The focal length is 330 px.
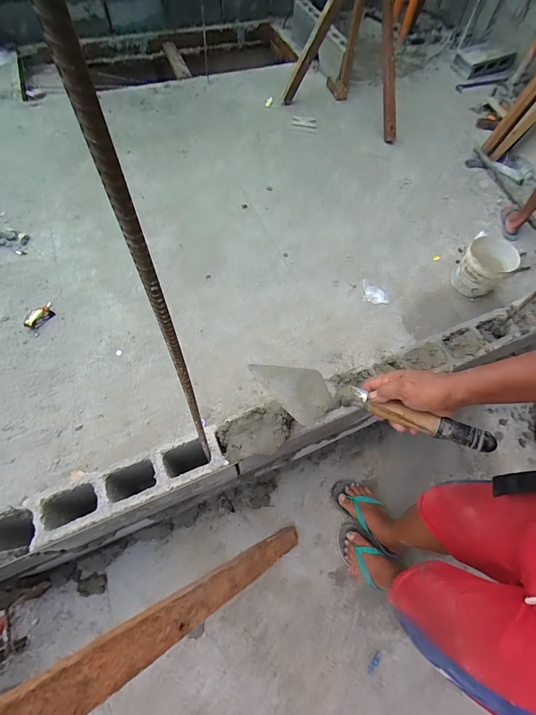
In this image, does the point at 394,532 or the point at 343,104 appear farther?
the point at 343,104

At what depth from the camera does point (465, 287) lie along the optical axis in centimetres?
145.8

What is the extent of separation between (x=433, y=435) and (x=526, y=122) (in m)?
1.919

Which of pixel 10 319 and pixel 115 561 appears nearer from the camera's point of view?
pixel 115 561

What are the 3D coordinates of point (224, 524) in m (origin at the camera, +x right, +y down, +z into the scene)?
(-0.138, 0.523, 1.023)

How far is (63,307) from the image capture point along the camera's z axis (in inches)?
54.52

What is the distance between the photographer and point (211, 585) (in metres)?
0.575

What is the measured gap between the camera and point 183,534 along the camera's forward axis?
101.3cm

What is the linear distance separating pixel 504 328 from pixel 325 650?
1002 mm

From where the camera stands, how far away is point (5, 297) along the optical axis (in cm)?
139.6

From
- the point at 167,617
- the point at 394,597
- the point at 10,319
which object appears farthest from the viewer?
the point at 10,319

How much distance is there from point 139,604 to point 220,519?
1.038ft

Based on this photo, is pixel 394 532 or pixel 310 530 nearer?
pixel 394 532

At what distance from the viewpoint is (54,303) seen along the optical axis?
138.6 cm

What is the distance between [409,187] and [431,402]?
5.874 ft

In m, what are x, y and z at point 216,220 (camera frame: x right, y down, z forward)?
(-0.243, -0.646, 1.548)

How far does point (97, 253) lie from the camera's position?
163.0 cm

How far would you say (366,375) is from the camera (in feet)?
2.539

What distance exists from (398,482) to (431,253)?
3.573 feet

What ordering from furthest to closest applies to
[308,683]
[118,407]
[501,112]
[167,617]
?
[501,112], [118,407], [308,683], [167,617]

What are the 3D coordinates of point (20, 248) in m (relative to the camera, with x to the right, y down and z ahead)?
(-1.165, -0.511, 1.537)

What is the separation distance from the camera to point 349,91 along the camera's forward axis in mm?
2162

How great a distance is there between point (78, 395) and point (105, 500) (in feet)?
2.275
